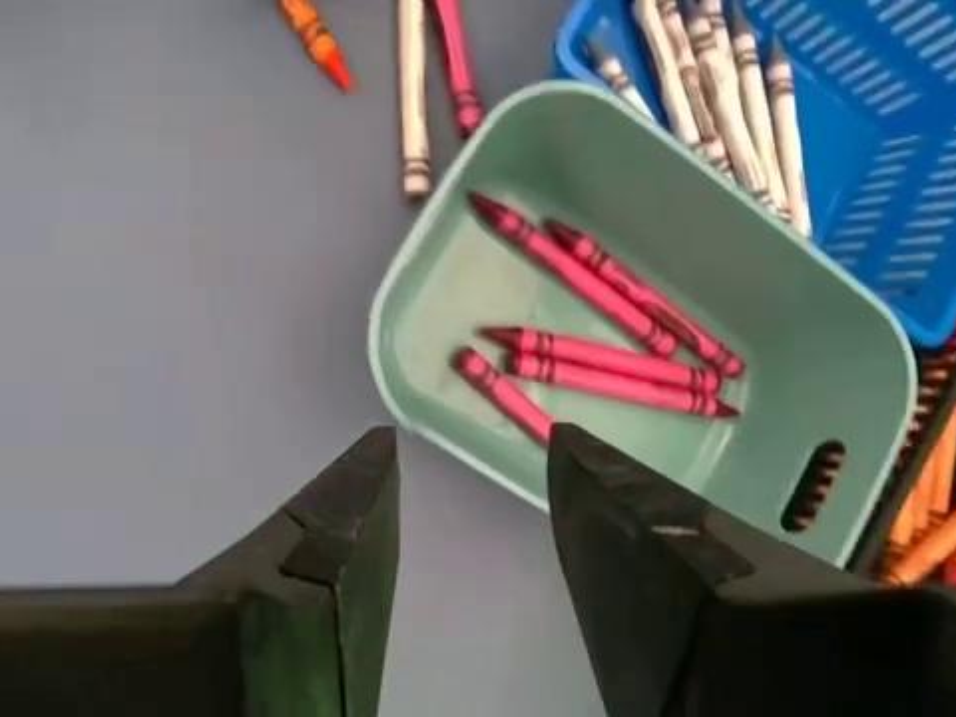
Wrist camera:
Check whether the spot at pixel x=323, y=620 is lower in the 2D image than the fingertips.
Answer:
yes
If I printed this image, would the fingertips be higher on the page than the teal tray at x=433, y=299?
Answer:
no
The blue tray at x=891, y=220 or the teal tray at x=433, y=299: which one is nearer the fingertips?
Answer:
the teal tray
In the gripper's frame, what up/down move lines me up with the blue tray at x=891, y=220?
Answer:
up by 0.021 m
